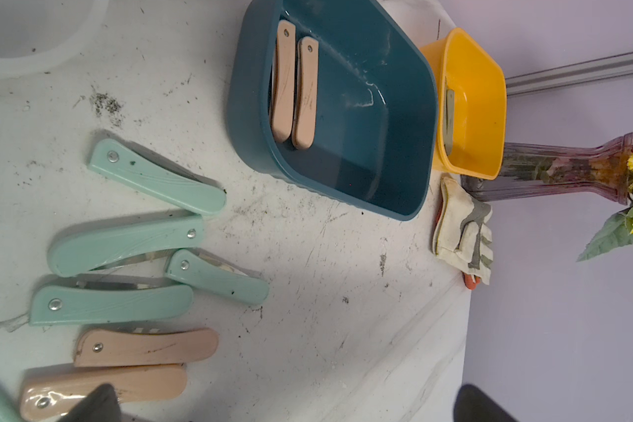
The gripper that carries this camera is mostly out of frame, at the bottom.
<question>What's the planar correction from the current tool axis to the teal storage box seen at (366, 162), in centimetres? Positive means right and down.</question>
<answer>(+9.0, +3.9)</answer>
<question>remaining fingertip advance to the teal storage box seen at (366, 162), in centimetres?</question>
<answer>31.8</answer>
